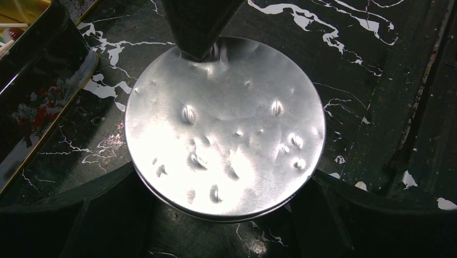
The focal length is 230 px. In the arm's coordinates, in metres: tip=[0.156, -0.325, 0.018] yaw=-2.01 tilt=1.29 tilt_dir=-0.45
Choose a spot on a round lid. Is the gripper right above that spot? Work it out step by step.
Round lid: pixel (226, 119)
Spot straight below the gripper: (220, 158)
Error right in the picture ≈ 0.000 m
Error up in the picture ≈ -0.002 m
Picture right, in the arm's axes = (cos(yaw), sin(yaw)) = (cos(-2.01), sin(-2.01)) = (-0.425, -0.905)
Picture up, in the arm's axes = (-sin(yaw), cos(yaw)) = (0.905, -0.425)
Move = error right · picture right + error up · picture up = 0.000 · (-0.425, -0.905) + (-0.002) · (0.905, -0.425) = (-0.002, 0.001) m
New position = tip + move = (0.156, -0.325) + (-0.002, 0.001) = (0.154, -0.324) m
Length of the move = √((-0.002)² + 0.001²) = 0.002 m
Lined up (within 0.02 m)? 0.002 < 0.02, so yes
